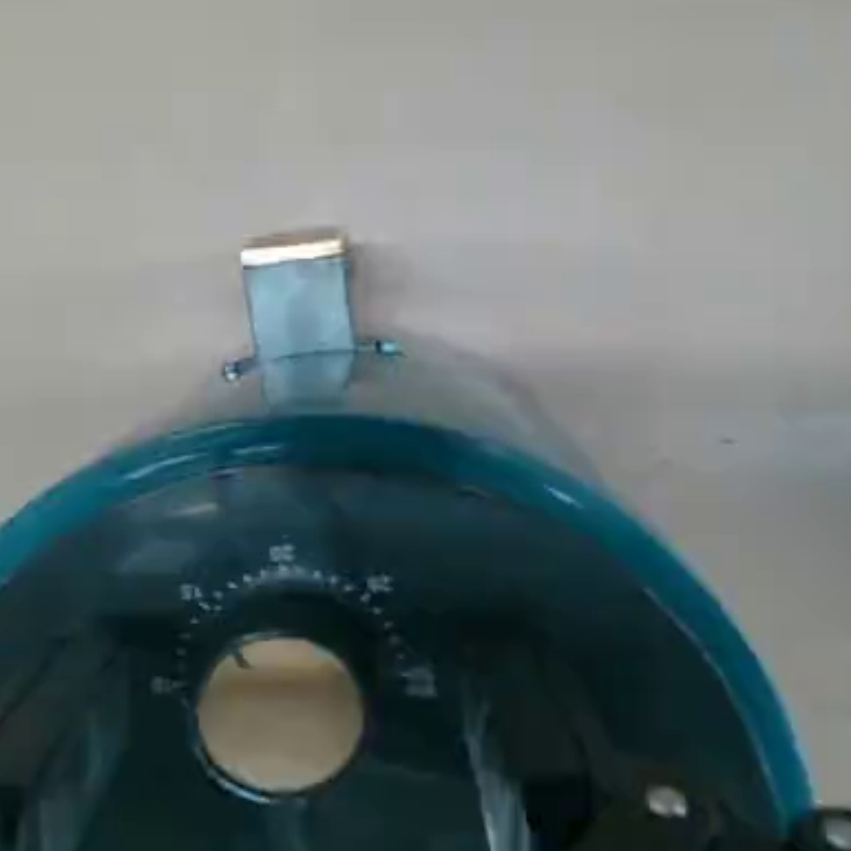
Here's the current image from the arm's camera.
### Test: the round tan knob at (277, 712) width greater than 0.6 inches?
Yes.

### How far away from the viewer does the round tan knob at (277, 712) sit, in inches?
6.0 inches.

